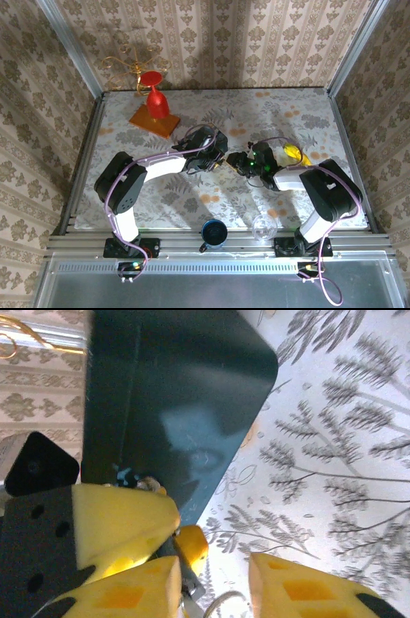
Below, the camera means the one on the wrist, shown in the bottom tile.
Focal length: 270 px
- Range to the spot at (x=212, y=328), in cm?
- ~10.4 cm.
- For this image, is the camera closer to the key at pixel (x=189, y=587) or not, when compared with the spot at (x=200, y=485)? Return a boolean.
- True
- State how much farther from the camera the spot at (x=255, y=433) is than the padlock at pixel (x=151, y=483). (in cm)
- ~2.8 cm.
